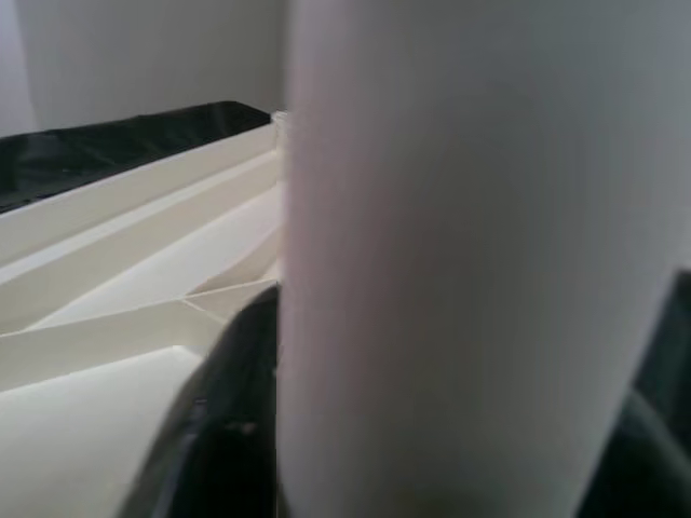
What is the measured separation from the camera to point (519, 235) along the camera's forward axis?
4.7 centimetres

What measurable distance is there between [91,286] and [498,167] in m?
0.241

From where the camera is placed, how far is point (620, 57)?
0.043 metres

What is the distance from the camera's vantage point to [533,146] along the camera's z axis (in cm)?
4.4

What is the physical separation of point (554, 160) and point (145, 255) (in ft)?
0.860

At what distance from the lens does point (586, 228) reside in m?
0.048

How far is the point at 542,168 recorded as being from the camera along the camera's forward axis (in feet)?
0.147

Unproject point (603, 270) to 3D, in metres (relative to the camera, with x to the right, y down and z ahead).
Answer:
(0.030, 0.002, 0.051)

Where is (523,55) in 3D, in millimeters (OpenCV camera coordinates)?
(17, -19, 43)

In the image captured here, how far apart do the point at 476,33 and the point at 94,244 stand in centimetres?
25.7

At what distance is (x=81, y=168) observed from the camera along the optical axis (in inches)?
14.58

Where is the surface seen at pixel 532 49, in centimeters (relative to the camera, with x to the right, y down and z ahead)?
(1.8, -2.0, 4.2)

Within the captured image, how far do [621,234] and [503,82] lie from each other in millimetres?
23

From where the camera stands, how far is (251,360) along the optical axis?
0.064m

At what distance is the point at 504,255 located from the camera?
0.156ft

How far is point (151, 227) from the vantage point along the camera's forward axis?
0.280 meters
